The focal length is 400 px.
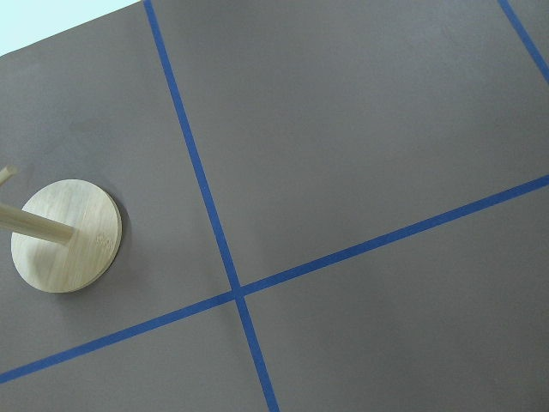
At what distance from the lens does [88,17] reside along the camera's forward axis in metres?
0.523

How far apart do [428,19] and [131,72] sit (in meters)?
0.363

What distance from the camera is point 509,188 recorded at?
16.24 inches

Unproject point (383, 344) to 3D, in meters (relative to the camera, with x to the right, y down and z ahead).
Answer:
(0.107, 0.133, 0.391)

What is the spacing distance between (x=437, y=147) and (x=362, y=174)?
0.086 meters

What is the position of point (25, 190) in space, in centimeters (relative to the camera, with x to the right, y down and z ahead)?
(-29.7, -2.2, 47.4)

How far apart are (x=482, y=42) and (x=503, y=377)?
0.358m

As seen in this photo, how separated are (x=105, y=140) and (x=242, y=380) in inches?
12.42

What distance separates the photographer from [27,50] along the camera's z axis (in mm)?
521

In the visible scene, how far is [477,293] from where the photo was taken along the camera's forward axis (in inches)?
15.42

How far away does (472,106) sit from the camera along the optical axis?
1.434ft

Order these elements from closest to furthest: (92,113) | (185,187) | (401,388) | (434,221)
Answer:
(401,388) → (434,221) → (185,187) → (92,113)

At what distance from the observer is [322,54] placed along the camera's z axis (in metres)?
0.472

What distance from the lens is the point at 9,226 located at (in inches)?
14.14

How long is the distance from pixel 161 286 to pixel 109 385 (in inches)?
4.42

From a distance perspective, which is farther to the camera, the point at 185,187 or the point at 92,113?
the point at 92,113

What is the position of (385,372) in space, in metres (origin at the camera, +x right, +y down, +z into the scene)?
(0.107, 0.158, 0.385)

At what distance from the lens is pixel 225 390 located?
397 mm

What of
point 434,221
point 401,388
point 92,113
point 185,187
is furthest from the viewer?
point 92,113

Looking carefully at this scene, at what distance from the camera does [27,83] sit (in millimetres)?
509

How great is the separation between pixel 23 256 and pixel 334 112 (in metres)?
0.382

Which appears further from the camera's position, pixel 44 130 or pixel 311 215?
pixel 44 130
